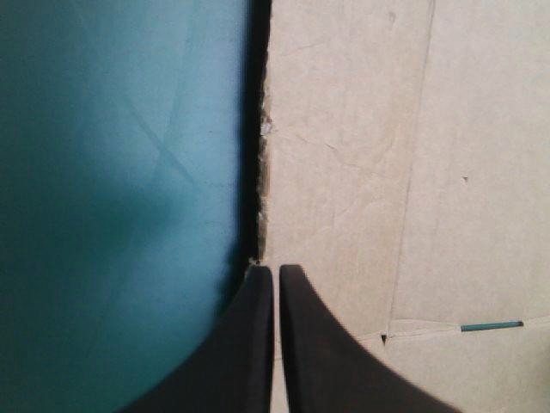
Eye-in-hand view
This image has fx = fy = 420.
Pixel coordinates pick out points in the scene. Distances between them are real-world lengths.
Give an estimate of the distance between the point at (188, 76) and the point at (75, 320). 4.3 inches
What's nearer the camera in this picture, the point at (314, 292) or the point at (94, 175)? the point at (314, 292)
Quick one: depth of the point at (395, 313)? 9.7 inches
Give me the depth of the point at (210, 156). 7.4 inches
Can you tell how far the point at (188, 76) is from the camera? 7.1 inches
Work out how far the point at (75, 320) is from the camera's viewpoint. 6.8 inches
